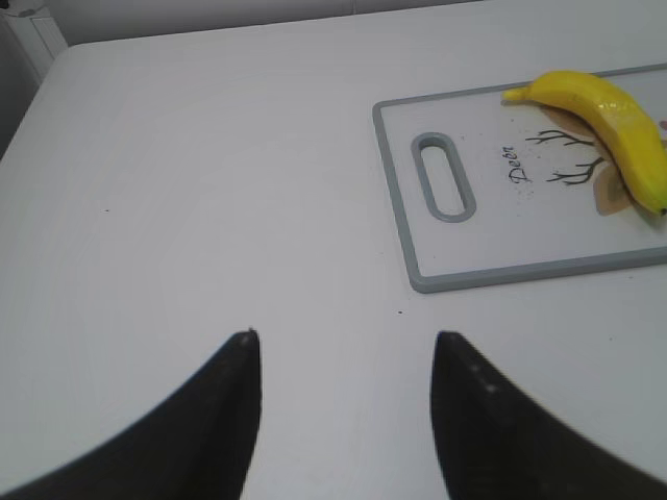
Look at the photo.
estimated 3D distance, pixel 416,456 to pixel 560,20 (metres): 0.519
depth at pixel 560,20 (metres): 0.596
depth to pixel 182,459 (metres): 0.070
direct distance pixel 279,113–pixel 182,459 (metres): 0.497
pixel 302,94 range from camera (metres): 0.556
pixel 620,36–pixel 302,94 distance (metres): 0.354
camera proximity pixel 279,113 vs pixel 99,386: pixel 99,386
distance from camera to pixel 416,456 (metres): 0.317
